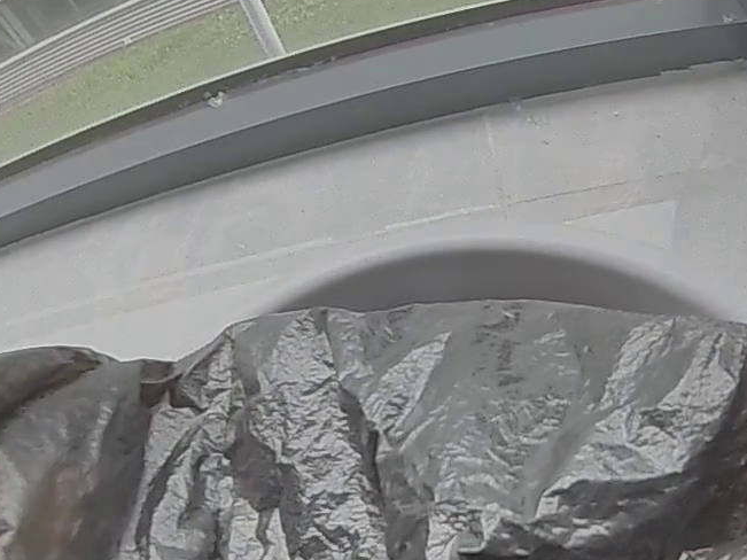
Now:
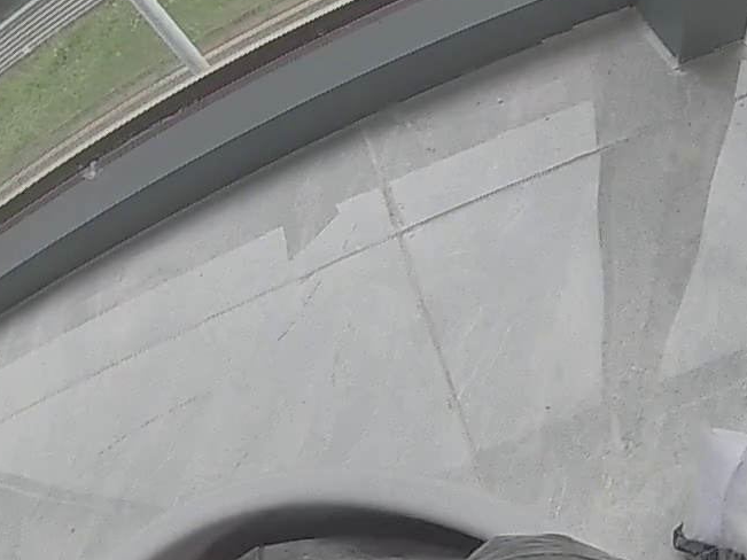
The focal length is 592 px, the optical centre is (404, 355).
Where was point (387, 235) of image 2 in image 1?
[493, 204]
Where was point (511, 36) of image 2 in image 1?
[635, 60]
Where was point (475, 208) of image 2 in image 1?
[581, 196]
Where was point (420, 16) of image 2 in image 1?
[557, 27]
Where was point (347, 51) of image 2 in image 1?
[484, 43]
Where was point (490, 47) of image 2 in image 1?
[615, 67]
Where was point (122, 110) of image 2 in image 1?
[262, 52]
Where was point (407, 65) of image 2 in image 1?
[538, 65]
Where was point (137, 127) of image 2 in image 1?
[271, 71]
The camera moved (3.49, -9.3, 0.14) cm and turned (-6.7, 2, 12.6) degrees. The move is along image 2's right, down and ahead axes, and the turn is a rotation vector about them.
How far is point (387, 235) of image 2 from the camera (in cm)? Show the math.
In image 1: (493, 204)
Lens distortion: small
With the camera's turn undone = (493, 204) rotated by (6.7, -2, -12.6) degrees = (431, 115)
Shift in y = 115 - 235 = -120 px
Pixels from centre = 115 - 355 = -240 px
Depth = (focal length * move down - pixels from centre * move ahead) / shift = (592 * (-9.3) - (-240) * 0.14) / (-120) = (-5505.6 - (-33.6)) / (-120) = -5472 / (-120) = 45.6 cm
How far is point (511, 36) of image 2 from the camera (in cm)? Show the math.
In image 1: (635, 60)
Lens distortion: too large to triangulate
Depth by eye: about 44.7 cm
